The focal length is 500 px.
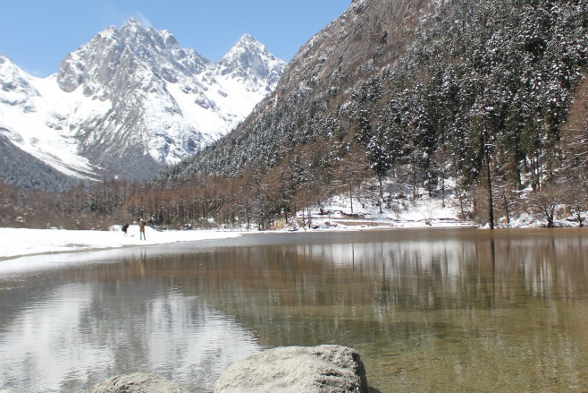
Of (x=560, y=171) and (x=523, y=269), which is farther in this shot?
(x=560, y=171)

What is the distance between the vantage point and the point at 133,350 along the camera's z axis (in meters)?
11.3

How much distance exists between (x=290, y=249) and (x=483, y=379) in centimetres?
3820

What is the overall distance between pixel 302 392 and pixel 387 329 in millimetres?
5328

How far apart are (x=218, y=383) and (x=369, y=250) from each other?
1291 inches

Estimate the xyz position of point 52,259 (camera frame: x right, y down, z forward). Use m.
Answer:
(-17.35, 4.46, 35.52)

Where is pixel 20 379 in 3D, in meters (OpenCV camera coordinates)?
(-5.15, 3.41, 9.43)

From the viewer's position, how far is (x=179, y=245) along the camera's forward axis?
55.1 meters

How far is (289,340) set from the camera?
11.8 metres

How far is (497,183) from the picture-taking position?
77734 millimetres

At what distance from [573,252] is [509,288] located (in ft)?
48.5

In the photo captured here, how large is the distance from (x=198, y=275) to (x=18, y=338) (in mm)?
13624

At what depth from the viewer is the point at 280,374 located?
815 centimetres

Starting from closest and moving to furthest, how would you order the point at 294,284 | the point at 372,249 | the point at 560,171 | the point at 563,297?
the point at 563,297 < the point at 294,284 < the point at 372,249 < the point at 560,171

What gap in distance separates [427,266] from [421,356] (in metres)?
16.4

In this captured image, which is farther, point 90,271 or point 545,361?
point 90,271

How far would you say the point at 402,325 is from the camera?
1283 cm

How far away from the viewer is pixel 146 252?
4404 centimetres

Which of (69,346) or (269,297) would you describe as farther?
(269,297)

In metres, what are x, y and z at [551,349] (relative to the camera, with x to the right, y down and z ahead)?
(4.99, 2.95, 10.09)

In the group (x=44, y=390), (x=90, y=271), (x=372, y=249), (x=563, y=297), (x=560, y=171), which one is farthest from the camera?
(x=560, y=171)

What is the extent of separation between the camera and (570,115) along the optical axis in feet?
250

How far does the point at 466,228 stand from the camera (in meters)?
77.5
